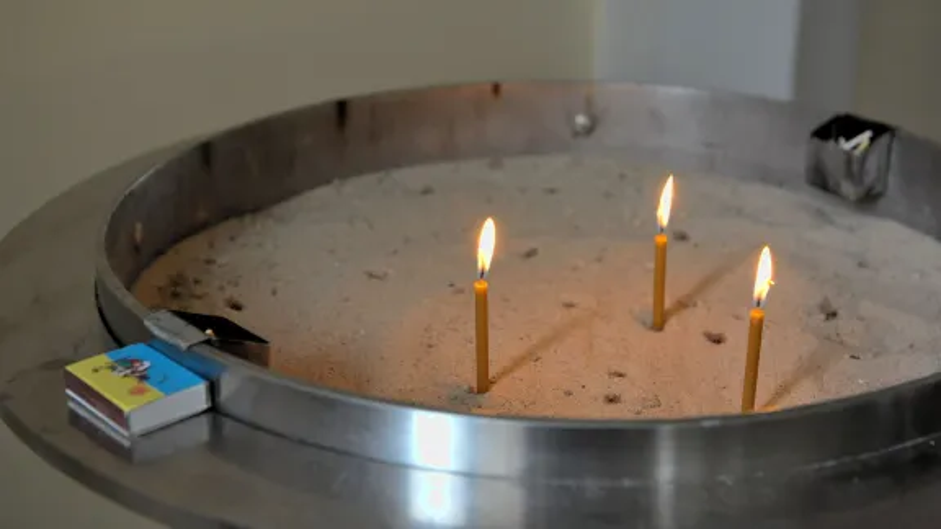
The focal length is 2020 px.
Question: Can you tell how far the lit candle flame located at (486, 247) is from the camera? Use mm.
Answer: 1023

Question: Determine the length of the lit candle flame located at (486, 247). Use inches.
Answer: 1.2

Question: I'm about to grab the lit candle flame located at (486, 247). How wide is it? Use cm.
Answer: 0.8

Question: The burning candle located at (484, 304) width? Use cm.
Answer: 0.7

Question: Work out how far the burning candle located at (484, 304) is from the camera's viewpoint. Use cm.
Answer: 100.4

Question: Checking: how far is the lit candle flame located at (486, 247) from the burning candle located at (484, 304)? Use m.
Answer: 0.035

